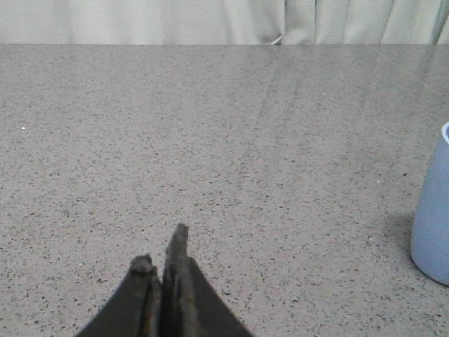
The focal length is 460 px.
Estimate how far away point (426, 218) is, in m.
0.332
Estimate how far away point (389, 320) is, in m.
0.314
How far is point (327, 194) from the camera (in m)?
0.431
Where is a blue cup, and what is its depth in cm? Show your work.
Location: (445, 205)
Endpoints: (440, 134), (440, 283)
Apparent size = 283 - 134 = 149 px
True size ≈ 11.0 cm
Distance from the camera = focal length · true size / apparent size = 460 · 11.0 / 149 = 34.0 cm
